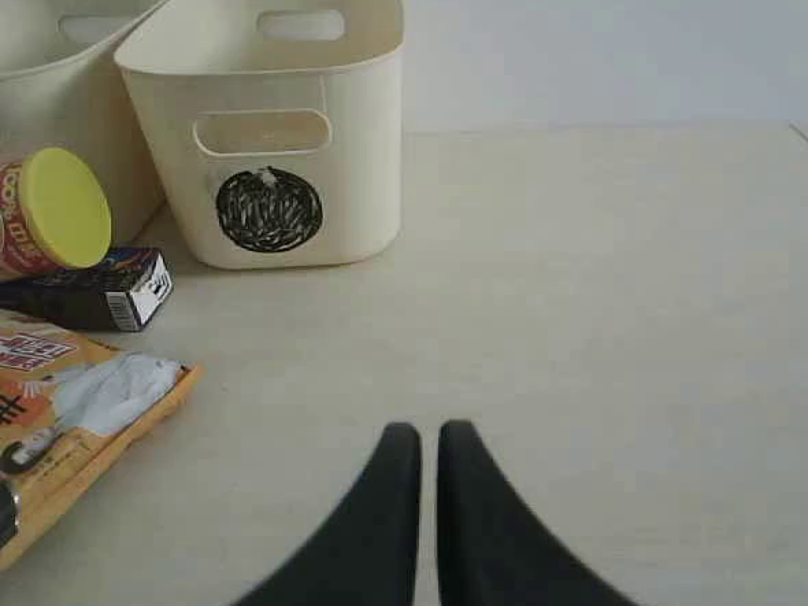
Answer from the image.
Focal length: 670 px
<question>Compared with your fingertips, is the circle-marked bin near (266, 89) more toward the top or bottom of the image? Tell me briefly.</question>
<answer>The circle-marked bin near (266, 89) is nearer the top of the image than the fingertips.</answer>
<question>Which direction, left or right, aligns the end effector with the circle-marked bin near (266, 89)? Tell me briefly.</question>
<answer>Should be left.</answer>
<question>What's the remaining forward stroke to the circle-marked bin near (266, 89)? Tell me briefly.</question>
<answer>30.1 centimeters in the pointing direction.</answer>
